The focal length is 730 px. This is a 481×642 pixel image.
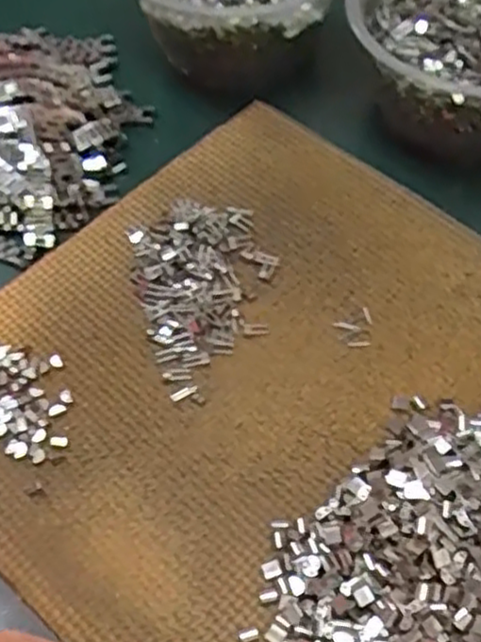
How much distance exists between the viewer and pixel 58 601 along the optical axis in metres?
0.267

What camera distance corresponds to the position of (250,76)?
0.429 m

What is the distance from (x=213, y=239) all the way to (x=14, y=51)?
165 millimetres

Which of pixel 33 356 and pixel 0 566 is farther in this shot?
pixel 33 356

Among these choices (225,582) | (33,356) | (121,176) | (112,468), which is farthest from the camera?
(121,176)

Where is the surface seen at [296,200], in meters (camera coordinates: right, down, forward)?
(0.029, -0.059, 0.383)

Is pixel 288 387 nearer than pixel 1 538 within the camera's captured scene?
No

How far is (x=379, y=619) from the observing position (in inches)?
9.91

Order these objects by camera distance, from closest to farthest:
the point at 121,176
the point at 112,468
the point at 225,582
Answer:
the point at 225,582, the point at 112,468, the point at 121,176

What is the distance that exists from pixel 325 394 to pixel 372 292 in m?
0.060

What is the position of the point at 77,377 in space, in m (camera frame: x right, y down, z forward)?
(-0.072, 0.026, 0.326)

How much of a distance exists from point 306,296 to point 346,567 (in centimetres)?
13.4

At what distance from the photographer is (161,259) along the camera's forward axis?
1.175ft

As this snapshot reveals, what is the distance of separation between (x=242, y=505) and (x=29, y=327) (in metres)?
0.133

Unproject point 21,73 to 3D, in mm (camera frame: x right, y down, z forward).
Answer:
(-117, -130, 416)

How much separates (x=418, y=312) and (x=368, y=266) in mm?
34

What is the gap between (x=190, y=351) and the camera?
33.0 centimetres

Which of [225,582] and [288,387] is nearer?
[225,582]

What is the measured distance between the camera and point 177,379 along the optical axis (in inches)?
12.76

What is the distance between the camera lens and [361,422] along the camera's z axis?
30.7 centimetres

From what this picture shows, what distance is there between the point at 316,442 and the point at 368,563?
0.058 meters

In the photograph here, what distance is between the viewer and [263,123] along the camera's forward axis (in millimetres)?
419

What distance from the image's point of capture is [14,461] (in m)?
0.302
